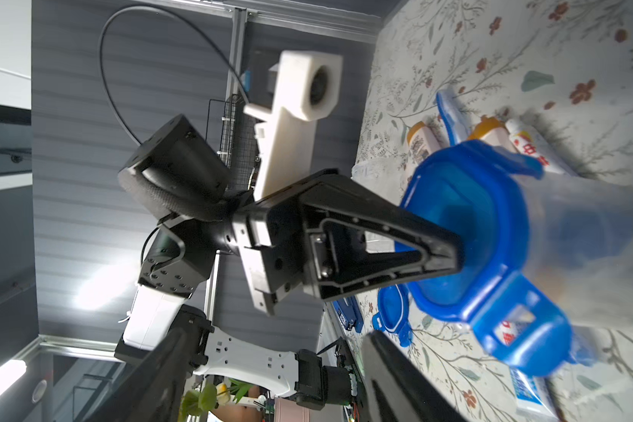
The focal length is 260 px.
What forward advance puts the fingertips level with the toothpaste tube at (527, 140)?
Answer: 6in
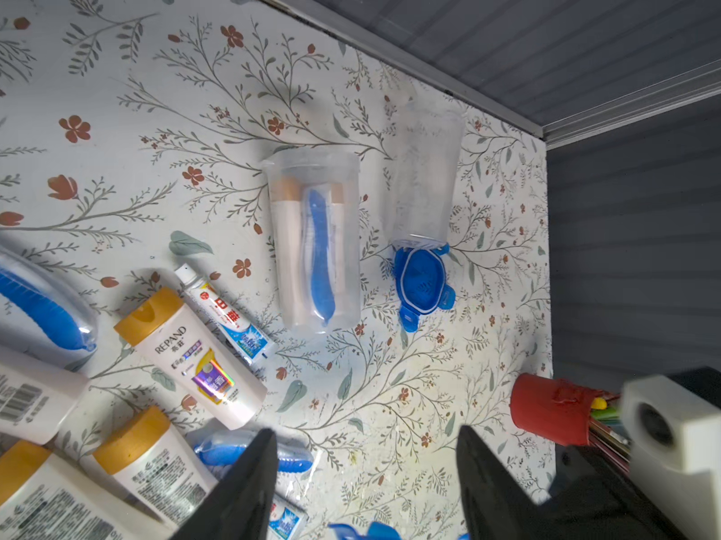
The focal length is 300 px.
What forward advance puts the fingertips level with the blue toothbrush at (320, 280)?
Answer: 6in
